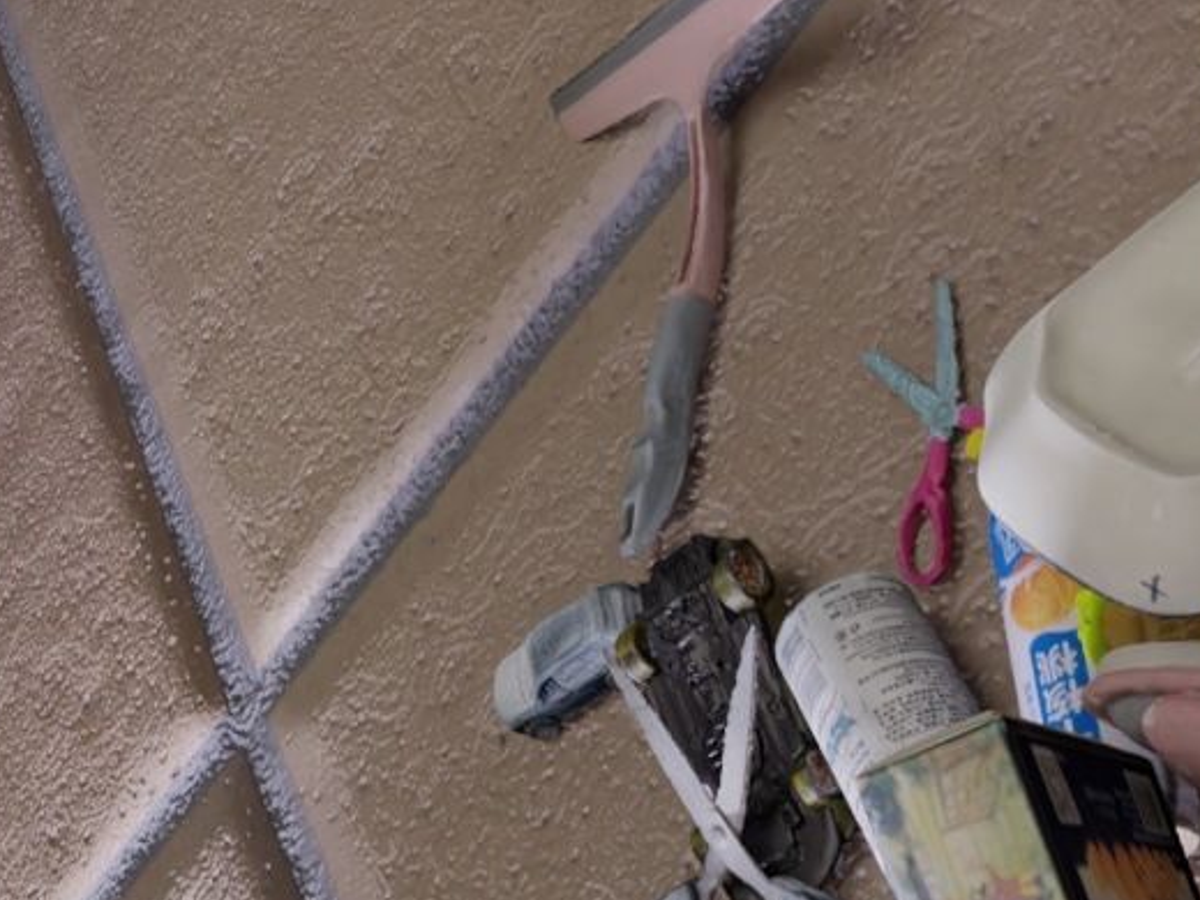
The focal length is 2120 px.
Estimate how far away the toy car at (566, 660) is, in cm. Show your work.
Edge pixels: (498, 717), (641, 601)
True span: about 8.0 cm
Apparent span = sqrt((641 - 498)^2 + (717 - 601)^2) = 184 px
Distance = focal length * true span / apparent span = 2120 * 8.0 / 184 = 92.2 cm
